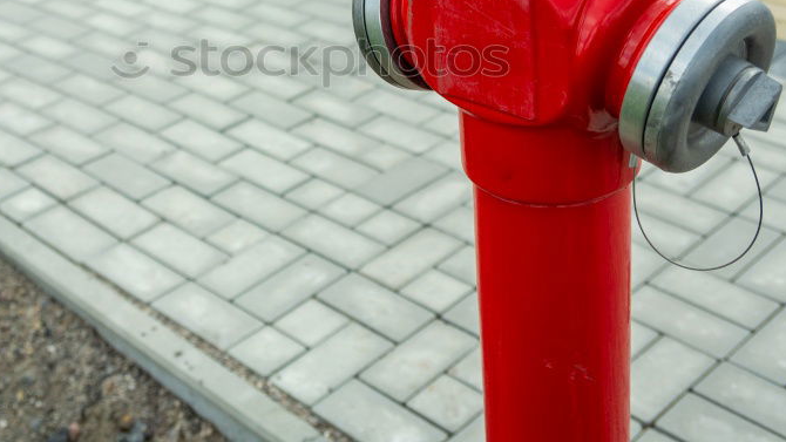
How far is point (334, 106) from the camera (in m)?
4.145
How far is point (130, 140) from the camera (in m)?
3.967
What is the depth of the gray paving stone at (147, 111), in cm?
416.8
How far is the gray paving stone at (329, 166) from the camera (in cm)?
374.4
